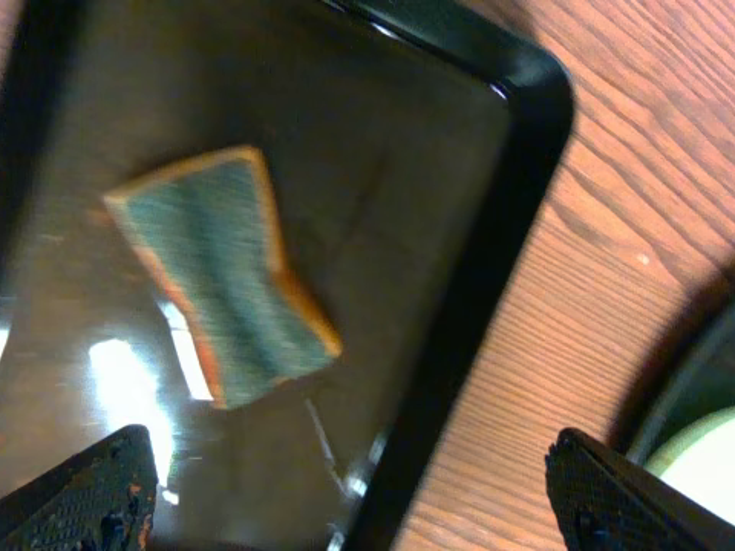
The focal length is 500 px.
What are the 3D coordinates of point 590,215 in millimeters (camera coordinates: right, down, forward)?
(111, -30, 251)

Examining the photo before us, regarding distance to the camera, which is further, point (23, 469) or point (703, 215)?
point (703, 215)

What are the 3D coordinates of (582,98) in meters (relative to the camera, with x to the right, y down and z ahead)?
(0.102, -0.084, 0.237)

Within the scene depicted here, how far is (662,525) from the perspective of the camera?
6.5cm

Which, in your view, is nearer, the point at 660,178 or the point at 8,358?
the point at 8,358

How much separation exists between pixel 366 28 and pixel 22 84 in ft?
0.41

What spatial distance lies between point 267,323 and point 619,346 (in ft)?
0.64

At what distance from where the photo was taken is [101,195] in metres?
0.19

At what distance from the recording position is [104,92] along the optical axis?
18.2 cm

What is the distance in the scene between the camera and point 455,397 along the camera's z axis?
20.7 cm

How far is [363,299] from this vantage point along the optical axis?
226 millimetres

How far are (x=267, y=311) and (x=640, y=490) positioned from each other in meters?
0.14

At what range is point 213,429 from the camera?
22.1 cm

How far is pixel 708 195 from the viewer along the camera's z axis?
0.27 meters

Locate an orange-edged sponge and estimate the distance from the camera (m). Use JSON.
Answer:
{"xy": [227, 276], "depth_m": 0.180}

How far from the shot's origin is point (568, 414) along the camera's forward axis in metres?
0.27

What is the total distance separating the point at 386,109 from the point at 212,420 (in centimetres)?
15.6

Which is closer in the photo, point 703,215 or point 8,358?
point 8,358
